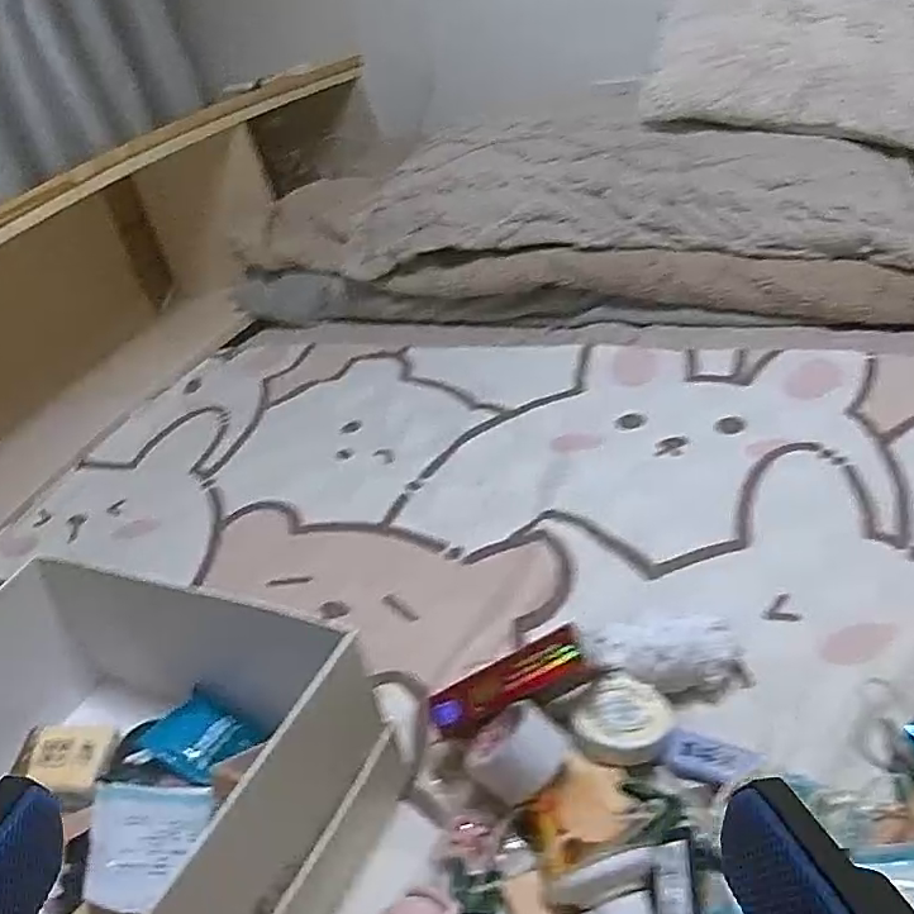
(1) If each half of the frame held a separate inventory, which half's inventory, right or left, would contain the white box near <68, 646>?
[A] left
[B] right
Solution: [A]
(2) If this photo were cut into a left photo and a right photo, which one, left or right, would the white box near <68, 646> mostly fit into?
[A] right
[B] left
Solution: [B]
